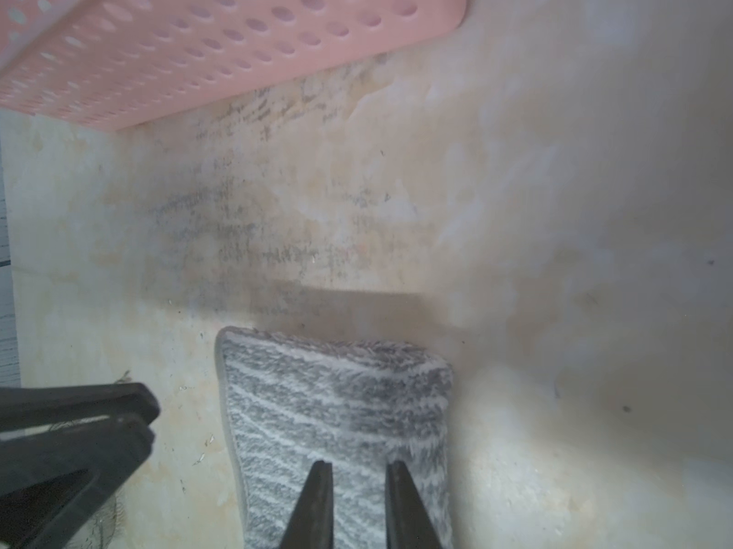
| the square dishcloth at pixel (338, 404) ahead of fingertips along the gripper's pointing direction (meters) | 0.02 |
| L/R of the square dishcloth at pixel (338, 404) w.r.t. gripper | left |
